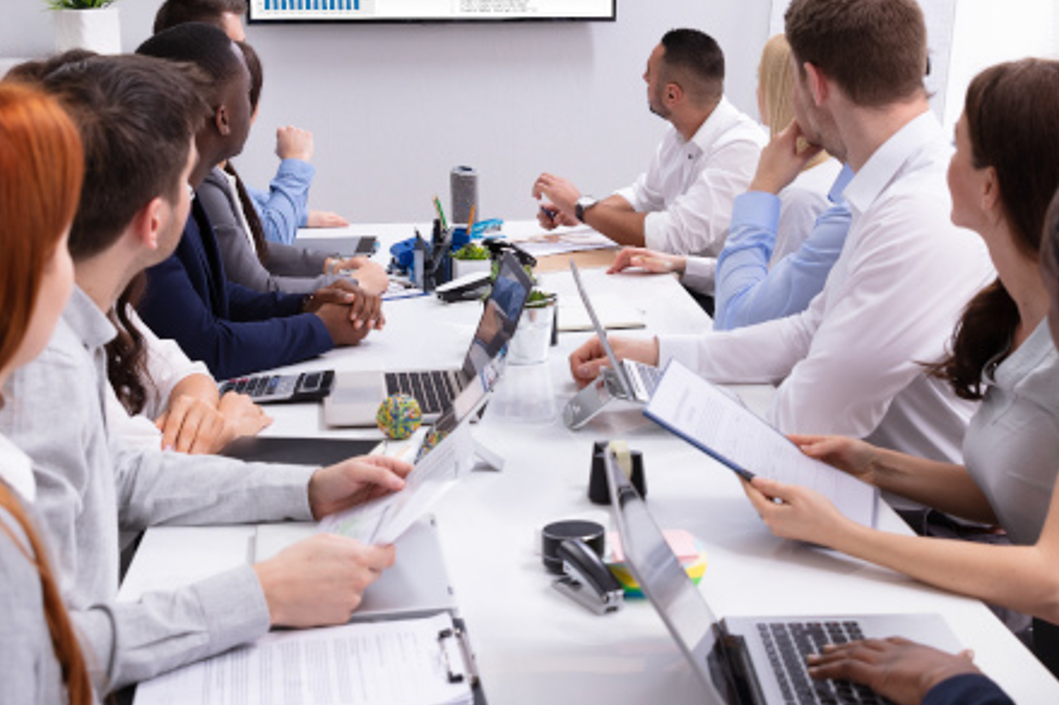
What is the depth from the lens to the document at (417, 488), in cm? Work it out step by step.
Opposite edges: (318, 530), (469, 425)
Real size across the view ≈ 20.1 cm
Size in pixels = √((469 - 318)² + (530 - 425)²) = 184 px
Focal length ≈ 1500 px
Depth = focal length × real size / size in pixels = 1500 × 20.1 / 184 = 163.9 cm
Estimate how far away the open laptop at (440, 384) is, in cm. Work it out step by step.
Opposite edges: (324, 421), (528, 267)
Real size across the view ≈ 40.8 cm
Size in pixels = √((528 - 324)² + (421 - 267)²) = 256 px
Depth = focal length × real size / size in pixels = 1500 × 40.8 / 256 = 239.1 cm
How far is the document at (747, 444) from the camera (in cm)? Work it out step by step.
Opposite edges: (656, 384), (876, 525)
Real size across the view ≈ 32.3 cm
Size in pixels = √((876 - 656)² + (525 - 384)²) = 261 px
Depth = focal length × real size / size in pixels = 1500 × 32.3 / 261 = 185.6 cm
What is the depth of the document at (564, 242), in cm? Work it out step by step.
Opposite edges: (517, 245), (607, 238)
Real size across the view ≈ 26.6 cm
Size in pixels = √((607 - 517)² + (245 - 238)²) = 90 px
Depth = focal length × real size / size in pixels = 1500 × 26.6 / 90 = 443.3 cm
